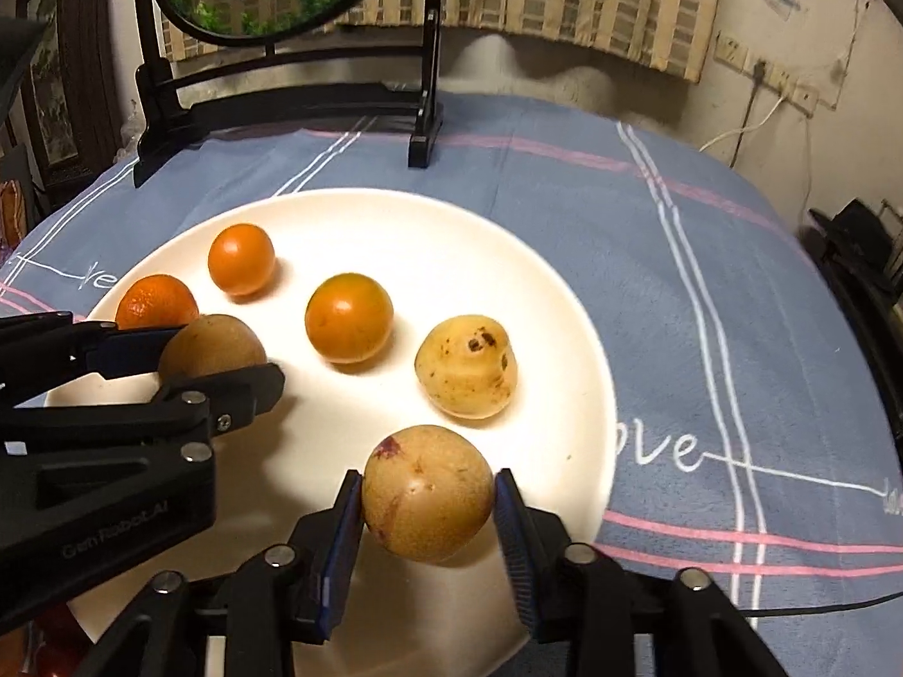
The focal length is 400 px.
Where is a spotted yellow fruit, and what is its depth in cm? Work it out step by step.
Pixel: (467, 367)
Opposite edges: (450, 318), (482, 420)
Size in the image = √((482 − 450)² + (420 − 318)²) = 107 px
True size ≈ 3.8 cm
Distance from the camera = focal length × true size ÷ size in the image = 400 × 3.8 ÷ 107 = 14.2 cm
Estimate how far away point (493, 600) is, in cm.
10.4
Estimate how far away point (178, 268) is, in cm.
18.7
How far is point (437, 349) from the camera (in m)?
0.14
